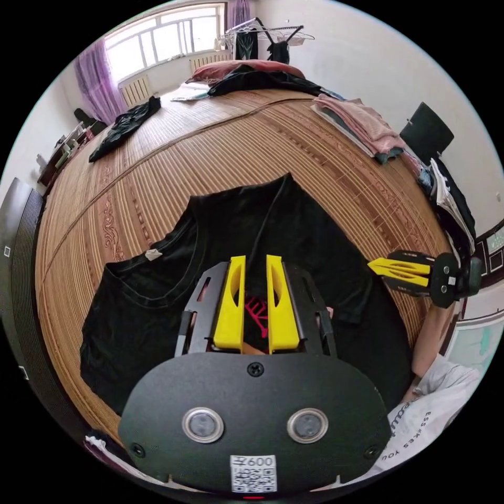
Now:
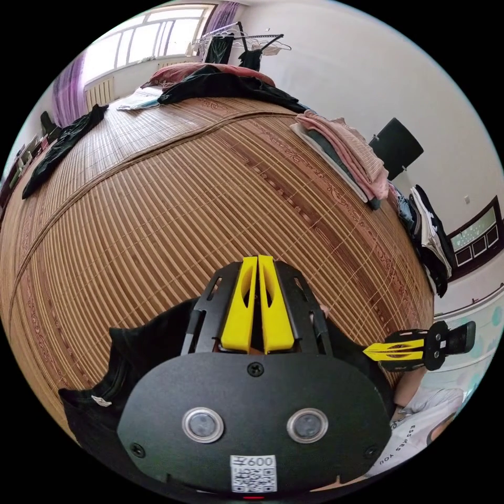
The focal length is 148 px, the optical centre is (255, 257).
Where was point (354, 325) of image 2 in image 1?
[357, 233]
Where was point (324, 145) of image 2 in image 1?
[335, 118]
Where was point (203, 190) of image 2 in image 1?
[251, 144]
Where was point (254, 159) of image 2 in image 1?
[283, 129]
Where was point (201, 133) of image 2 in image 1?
[245, 115]
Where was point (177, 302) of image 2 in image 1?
[234, 188]
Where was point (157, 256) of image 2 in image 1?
[225, 170]
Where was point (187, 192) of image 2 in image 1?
[242, 144]
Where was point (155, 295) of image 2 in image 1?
[222, 185]
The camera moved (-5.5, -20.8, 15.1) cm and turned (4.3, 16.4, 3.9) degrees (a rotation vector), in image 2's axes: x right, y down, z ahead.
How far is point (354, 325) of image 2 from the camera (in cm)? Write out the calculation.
In image 1: (357, 233)
Lens distortion: too large to triangulate
Depth ≈ 27.0 cm
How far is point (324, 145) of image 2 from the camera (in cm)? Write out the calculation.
In image 1: (335, 118)
Lens distortion: too large to triangulate
Depth ≈ 36.5 cm
